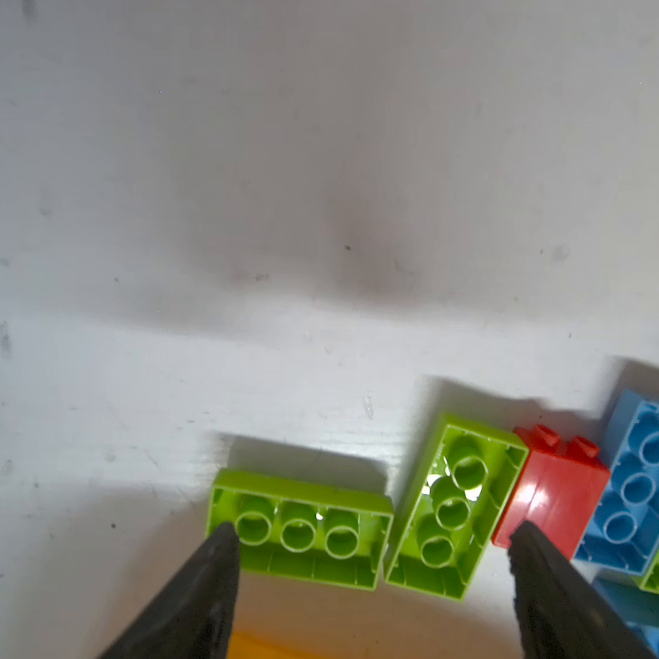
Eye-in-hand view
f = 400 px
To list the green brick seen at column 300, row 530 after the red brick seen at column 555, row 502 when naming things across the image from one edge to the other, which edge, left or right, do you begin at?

right

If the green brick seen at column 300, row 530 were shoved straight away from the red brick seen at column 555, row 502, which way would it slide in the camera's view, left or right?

left

